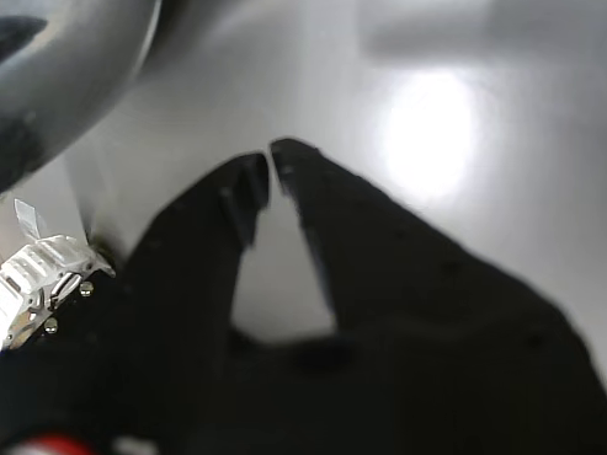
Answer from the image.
Input: Give me the depth of the spot at (506, 83).
a. 11.6 cm
b. 3.2 cm
c. 6.1 cm
Output: a.
Input: I want to know how far the spot at (190, 62) is from the camera.
a. 17.1 cm
b. 27.0 cm
Output: a.
Input: What's the as-the-crow-flies distance from the spot at (190, 62) to the spot at (595, 223)?
a. 29.8 cm
b. 2.9 cm
c. 6.3 cm
d. 13.7 cm
Output: d.
Input: From this vantage point, how far off is the spot at (565, 142)?
a. 6.5 cm
b. 11.5 cm
Output: b.
Input: For this photo, is the spot at (206, 91) or the spot at (569, 257) closer to the camera?
a. the spot at (569, 257)
b. the spot at (206, 91)
Output: a.
